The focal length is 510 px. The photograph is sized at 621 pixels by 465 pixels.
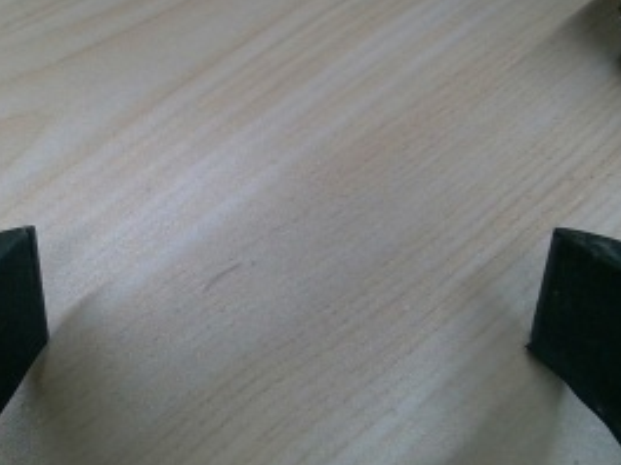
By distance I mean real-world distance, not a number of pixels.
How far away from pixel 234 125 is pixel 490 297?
0.219ft

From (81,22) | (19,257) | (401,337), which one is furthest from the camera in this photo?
(81,22)

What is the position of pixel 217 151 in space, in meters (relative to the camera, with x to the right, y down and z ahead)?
(-0.022, -0.019, 0.116)

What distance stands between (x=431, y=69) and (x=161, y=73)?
0.068m

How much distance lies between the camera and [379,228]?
0.111 meters

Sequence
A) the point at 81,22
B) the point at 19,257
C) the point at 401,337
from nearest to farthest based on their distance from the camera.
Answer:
1. the point at 19,257
2. the point at 401,337
3. the point at 81,22

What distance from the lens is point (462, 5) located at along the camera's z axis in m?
0.141

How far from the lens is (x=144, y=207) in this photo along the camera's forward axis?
0.356 ft

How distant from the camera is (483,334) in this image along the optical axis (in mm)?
104

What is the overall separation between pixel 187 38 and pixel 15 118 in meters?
0.048

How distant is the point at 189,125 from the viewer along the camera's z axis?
0.118 metres

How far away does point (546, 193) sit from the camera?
11.9 cm

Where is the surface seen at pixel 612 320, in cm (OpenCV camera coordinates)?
(4.2, 1.2, 7.8)

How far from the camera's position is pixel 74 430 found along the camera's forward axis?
8.9cm

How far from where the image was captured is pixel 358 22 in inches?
5.36

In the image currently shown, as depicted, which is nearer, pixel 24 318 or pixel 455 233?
pixel 24 318

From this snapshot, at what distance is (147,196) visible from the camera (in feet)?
0.360

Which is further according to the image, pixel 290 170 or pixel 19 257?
pixel 290 170

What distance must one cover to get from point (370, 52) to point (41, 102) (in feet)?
0.275

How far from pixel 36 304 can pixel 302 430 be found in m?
0.051

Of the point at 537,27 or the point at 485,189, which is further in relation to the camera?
the point at 537,27

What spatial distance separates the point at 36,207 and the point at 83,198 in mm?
11

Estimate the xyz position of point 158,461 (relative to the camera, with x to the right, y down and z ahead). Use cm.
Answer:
(-2.7, 4.1, 8.8)
